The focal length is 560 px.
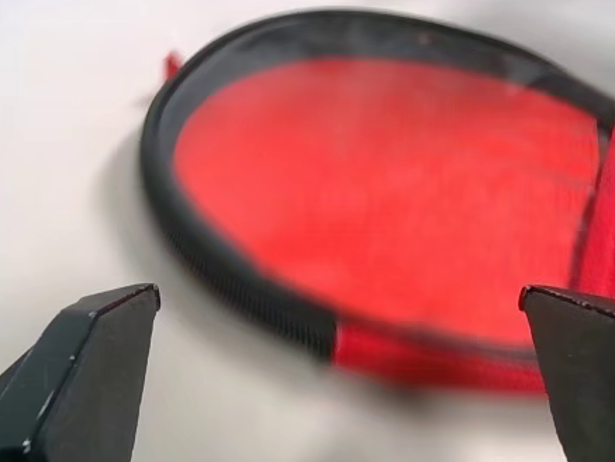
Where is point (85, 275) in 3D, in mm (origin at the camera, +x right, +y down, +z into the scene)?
(-66, 13, 162)

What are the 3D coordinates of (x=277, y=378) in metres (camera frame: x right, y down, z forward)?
(-0.008, 0.038, 0.142)

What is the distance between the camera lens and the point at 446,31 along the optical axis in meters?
0.260

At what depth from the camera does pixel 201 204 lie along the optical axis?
166mm

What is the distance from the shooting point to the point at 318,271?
151 millimetres

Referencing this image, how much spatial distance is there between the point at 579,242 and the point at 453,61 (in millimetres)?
116

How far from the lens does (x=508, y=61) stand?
0.251 m

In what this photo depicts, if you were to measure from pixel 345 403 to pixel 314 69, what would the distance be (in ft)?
0.491

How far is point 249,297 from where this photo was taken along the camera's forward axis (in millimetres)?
142

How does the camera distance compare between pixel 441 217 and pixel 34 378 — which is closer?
pixel 34 378

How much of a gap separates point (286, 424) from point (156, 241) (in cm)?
7.5

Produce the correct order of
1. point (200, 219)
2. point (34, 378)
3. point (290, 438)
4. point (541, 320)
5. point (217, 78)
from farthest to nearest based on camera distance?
1. point (217, 78)
2. point (200, 219)
3. point (290, 438)
4. point (541, 320)
5. point (34, 378)

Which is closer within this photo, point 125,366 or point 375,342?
point 125,366

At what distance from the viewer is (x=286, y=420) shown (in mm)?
134

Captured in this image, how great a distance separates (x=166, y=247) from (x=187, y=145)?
0.039 meters

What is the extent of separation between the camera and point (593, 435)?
7.9 cm

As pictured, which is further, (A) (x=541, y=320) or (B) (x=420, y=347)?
(B) (x=420, y=347)

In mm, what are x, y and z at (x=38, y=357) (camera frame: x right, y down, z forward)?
(-34, 16, 68)

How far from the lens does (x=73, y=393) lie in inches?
2.53

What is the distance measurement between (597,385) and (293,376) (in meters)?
0.081

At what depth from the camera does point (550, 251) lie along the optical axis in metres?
0.167

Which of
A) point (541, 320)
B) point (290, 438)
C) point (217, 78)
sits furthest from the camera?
point (217, 78)
